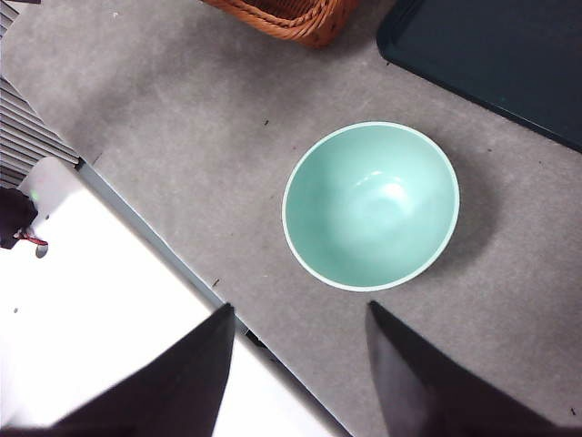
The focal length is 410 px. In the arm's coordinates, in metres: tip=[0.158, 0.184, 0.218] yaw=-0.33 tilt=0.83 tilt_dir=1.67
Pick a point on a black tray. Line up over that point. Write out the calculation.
Black tray: at (507, 55)
Going straight down, the gripper lands at: (411, 349)
Offset right in the image ≈ 0.094 m
Offset up in the image ≈ 0.218 m
Image right, in the arm's axes = (cos(yaw), sin(yaw)) = (cos(-0.33), sin(-0.33)) = (0.946, -0.324)
Image up, in the arm's axes = (-sin(yaw), cos(yaw)) = (0.324, 0.946)
Move = offset right * image right + offset up * image up = 0.094 * (0.946, -0.324) + 0.218 * (0.324, 0.946) = (0.160, 0.176) m
Goal = tip + move = (0.158, 0.184) + (0.160, 0.176) = (0.318, 0.360) m
Distance to move = sqrt(0.160^2 + 0.176^2) = 0.238 m
Lined up to begin with (within 0.02 m)? 0.238 >= 0.02, so no
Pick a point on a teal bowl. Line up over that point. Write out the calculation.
Teal bowl: at (370, 199)
Going straight down, the gripper lands at: (411, 349)
Offset right in the image ≈ -0.021 m
Offset up in the image ≈ 0.116 m
Image right, in the arm's axes = (cos(yaw), sin(yaw)) = (cos(-0.33), sin(-0.33)) = (0.946, -0.324)
Image up, in the arm's axes = (-sin(yaw), cos(yaw)) = (0.324, 0.946)
Move = offset right * image right + offset up * image up = -0.021 * (0.946, -0.324) + 0.116 * (0.324, 0.946) = (0.018, 0.117) m
Goal = tip + move = (0.158, 0.184) + (0.018, 0.117) = (0.176, 0.301) m
Distance to move = sqrt(0.018^2 + 0.117^2) = 0.118 m
Lined up to begin with (within 0.02 m)? 0.118 >= 0.02, so no
